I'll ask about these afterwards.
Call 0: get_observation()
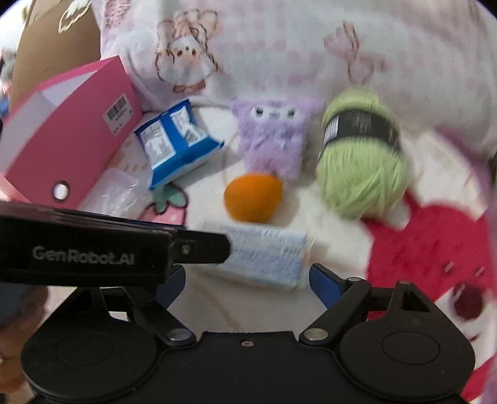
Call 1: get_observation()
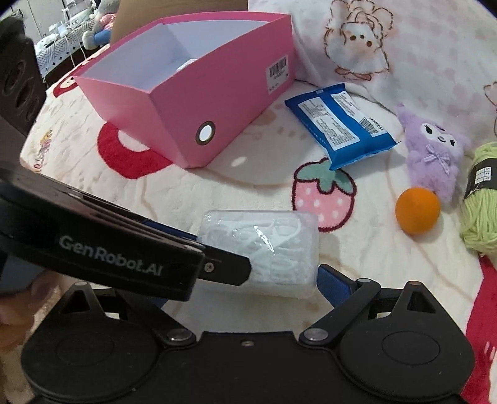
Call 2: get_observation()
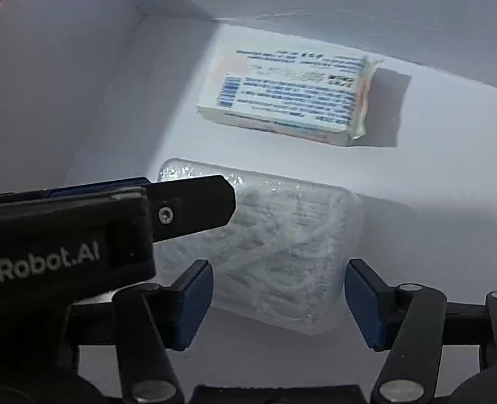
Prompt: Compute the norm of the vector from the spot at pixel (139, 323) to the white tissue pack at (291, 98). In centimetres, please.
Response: 13.5 cm

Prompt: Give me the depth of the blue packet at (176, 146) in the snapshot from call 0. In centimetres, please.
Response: 22.0 cm

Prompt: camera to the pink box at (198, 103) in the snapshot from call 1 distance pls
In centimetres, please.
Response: 18.5 cm

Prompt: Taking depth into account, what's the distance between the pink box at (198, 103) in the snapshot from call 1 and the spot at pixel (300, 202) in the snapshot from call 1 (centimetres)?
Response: 12.9 cm

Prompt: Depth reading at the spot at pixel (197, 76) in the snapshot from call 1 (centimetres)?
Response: 16.6 cm

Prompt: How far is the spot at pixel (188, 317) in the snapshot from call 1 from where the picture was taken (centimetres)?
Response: 17.0 cm

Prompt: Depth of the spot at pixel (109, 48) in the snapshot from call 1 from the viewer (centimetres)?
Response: 27.3 cm

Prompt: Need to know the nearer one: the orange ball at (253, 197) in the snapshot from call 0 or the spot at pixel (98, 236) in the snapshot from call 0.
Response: The spot at pixel (98, 236) in the snapshot from call 0

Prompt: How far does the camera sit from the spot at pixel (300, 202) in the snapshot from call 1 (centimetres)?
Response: 20.6 cm

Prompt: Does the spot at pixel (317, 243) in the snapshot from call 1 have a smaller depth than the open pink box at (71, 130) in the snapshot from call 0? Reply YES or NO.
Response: YES

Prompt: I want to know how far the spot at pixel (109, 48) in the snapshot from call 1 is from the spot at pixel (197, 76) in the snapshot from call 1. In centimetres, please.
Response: 29.0 cm

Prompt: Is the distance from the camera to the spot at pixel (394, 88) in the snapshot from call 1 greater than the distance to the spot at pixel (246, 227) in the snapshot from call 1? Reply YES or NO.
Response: YES

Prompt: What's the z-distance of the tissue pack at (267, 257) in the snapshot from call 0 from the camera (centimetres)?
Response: 16.1 cm

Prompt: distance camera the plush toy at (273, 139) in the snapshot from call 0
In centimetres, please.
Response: 20.2 cm

